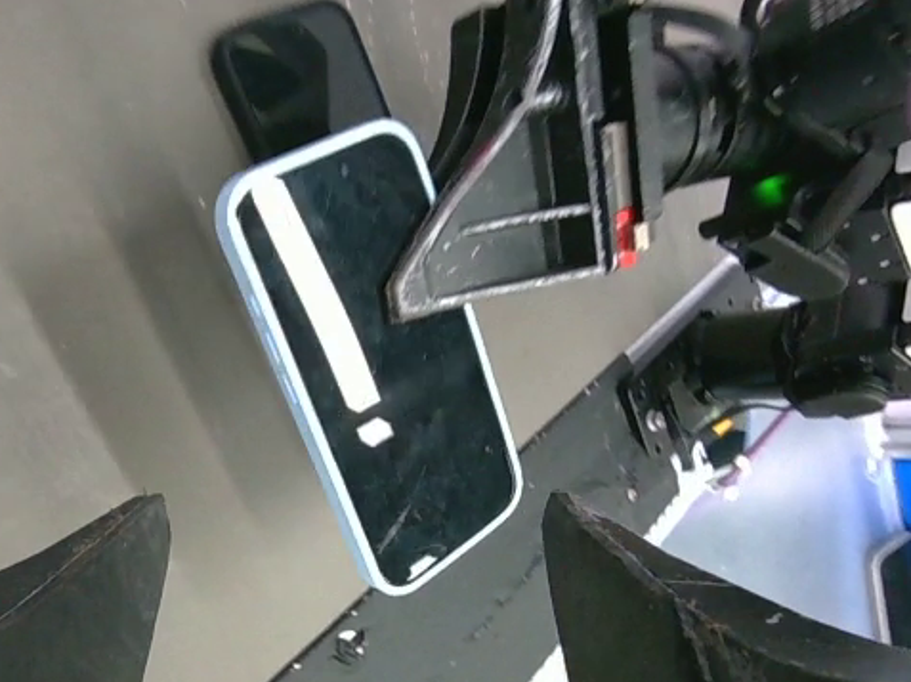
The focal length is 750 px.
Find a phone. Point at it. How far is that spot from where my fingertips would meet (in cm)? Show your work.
Where the fingertips would meet: pixel (352, 514), depth ≈ 14.9 cm
Phone: pixel (396, 402), depth ≈ 25.0 cm
Ahead = object depth - fingertip depth = 25.0 - 14.9 = 10.1 cm
Right of the fingertips ≈ 1.5 cm
Down from the fingertips ≈ -2.4 cm
Distance = √(ahead² + right² + down²) = √(10.1² + 1.5² + (-2.4)²) = 10.5 cm
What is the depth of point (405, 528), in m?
0.26
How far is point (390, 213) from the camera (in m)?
0.24
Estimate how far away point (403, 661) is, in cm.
36.8
